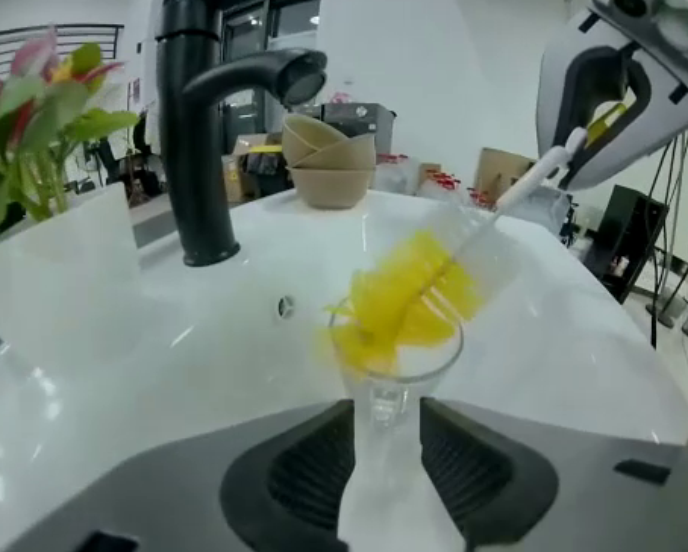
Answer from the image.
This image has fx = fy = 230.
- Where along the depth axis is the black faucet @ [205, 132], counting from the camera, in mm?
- Roughly 124 millimetres.
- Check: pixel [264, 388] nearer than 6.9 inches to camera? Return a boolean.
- True
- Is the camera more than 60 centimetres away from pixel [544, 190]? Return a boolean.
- True
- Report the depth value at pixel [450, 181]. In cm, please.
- It's roughly 127.3 centimetres from the lens.
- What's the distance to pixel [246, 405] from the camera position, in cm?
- Roughly 8.1 centimetres.
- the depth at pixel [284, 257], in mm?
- The camera is 183 millimetres from pixel [284, 257].
